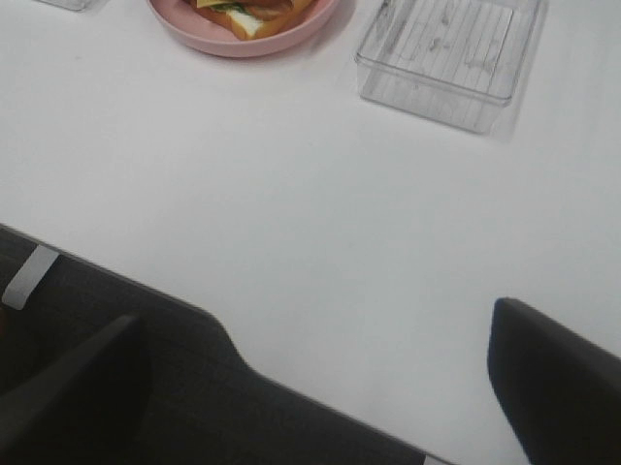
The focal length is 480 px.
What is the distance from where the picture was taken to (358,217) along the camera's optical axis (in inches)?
15.26

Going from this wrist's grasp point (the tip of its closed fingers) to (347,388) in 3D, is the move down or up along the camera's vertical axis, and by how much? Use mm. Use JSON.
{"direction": "down", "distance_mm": 85}

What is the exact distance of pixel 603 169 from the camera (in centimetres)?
40.8

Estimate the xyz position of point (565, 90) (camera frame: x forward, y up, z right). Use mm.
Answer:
(449, 114, 233)

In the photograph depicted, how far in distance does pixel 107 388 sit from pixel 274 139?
344 mm

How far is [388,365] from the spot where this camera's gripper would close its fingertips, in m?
0.23

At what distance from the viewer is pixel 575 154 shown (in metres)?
0.41

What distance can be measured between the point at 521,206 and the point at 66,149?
0.39 meters

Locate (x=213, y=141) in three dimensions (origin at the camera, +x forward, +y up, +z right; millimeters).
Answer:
(425, 64, -85)

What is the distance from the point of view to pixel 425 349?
0.34 meters

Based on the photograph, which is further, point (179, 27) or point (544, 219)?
point (179, 27)

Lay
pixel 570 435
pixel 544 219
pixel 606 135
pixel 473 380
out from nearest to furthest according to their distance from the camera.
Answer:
1. pixel 570 435
2. pixel 473 380
3. pixel 544 219
4. pixel 606 135

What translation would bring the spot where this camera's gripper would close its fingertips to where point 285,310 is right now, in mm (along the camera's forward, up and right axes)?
(230, -38, -18)

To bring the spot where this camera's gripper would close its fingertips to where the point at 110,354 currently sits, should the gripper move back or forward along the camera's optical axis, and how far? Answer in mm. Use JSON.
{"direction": "back", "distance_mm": 22}

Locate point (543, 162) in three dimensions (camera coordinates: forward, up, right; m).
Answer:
(0.412, 0.044, 0.196)

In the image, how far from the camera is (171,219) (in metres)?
0.39

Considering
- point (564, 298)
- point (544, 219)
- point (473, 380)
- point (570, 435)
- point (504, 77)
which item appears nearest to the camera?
point (570, 435)

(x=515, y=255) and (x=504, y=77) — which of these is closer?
(x=515, y=255)

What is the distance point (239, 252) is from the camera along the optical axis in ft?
1.23

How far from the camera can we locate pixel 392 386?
0.33 metres

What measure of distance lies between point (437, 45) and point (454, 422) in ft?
1.13

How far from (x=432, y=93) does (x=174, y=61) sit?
0.25m

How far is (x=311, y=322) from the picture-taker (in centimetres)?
34.6

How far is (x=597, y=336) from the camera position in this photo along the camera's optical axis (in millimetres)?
341

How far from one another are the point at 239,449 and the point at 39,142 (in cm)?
73.0

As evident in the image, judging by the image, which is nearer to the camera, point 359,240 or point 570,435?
point 570,435

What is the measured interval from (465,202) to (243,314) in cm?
19.7
